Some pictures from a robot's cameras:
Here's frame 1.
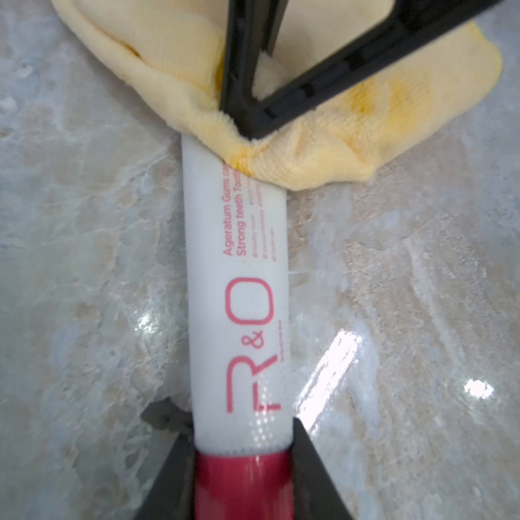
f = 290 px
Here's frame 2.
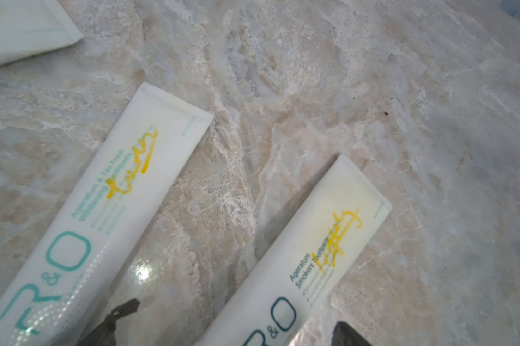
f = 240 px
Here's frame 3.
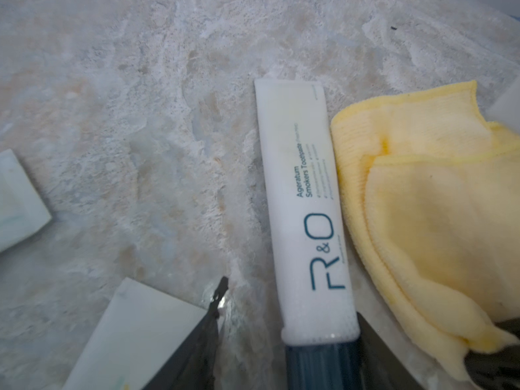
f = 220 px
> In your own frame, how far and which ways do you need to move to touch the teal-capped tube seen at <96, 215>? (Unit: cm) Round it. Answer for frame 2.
left: 6 centimetres, up: 3 centimetres and forward: 3 centimetres
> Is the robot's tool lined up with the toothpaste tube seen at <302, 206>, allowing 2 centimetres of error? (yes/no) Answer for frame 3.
no
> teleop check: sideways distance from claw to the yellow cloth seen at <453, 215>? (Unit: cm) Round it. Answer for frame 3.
right: 9 centimetres
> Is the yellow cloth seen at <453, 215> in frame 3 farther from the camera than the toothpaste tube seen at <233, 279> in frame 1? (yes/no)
yes
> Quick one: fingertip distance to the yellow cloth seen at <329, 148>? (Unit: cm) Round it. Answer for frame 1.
10 centimetres
